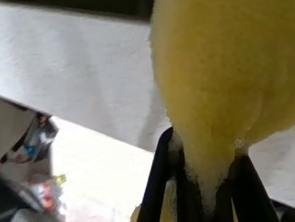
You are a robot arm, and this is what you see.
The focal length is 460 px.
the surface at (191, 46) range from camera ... 98mm.
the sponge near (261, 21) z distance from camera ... 96mm.
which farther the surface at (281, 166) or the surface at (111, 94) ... The surface at (111, 94).
